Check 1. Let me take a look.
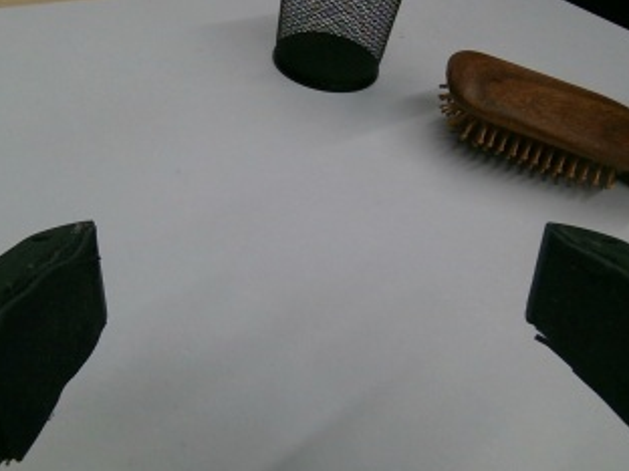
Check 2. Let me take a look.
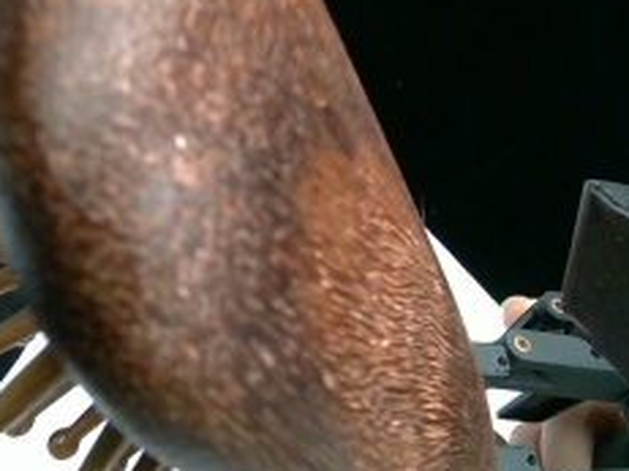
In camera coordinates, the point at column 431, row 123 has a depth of 95.9 cm.
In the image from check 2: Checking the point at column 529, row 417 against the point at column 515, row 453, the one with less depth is the point at column 515, row 453.
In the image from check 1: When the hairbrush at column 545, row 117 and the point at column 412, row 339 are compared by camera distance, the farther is the hairbrush at column 545, row 117.
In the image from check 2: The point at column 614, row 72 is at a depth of 78.5 cm.
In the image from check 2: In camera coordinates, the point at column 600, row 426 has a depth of 20.2 cm.
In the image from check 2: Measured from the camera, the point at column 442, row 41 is 91.4 cm away.
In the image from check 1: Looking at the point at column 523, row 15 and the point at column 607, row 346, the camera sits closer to the point at column 607, row 346.
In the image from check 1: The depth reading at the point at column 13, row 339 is 6.1 cm.
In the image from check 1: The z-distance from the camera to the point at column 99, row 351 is 16.5 cm.
